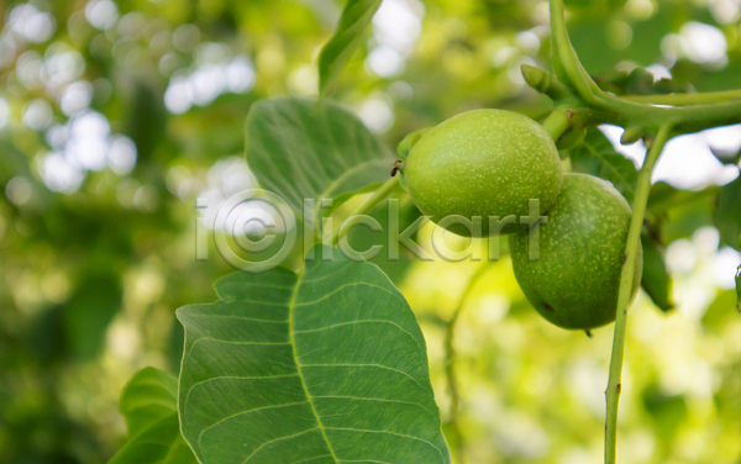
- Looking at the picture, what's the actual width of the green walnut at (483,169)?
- Maybe 4.0 centimetres.
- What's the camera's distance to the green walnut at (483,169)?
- Roughly 20.1 centimetres.
